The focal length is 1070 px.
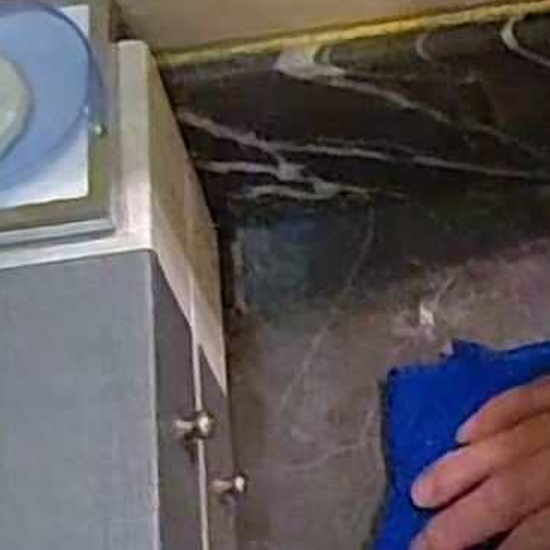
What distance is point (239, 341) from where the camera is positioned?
17.45 inches

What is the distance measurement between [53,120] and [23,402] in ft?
0.284

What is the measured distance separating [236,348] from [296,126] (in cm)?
9.6

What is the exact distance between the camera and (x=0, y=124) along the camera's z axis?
32.3 cm

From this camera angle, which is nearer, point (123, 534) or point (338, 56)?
point (123, 534)

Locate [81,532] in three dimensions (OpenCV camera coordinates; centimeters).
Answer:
(-5.0, 6.7, 28.2)

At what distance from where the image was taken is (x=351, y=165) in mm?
438

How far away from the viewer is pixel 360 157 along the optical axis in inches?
17.10

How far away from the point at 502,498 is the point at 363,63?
0.162 m

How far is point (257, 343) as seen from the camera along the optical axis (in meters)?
0.443

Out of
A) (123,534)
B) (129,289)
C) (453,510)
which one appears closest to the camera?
(123,534)

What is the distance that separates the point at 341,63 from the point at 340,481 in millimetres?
160

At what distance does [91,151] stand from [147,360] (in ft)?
0.223

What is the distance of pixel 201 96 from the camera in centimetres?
39.5

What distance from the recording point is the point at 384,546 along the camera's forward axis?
1.307 ft

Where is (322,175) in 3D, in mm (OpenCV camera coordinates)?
(20, -41, 442)

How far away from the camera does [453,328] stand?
1.431 feet

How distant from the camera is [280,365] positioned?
438 mm

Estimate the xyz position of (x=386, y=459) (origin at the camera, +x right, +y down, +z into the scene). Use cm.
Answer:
(4.3, 7.2, 41.4)

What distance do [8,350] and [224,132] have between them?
139 millimetres

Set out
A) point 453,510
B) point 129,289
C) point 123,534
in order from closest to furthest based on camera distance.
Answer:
point 123,534, point 129,289, point 453,510

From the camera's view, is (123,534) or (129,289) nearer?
(123,534)
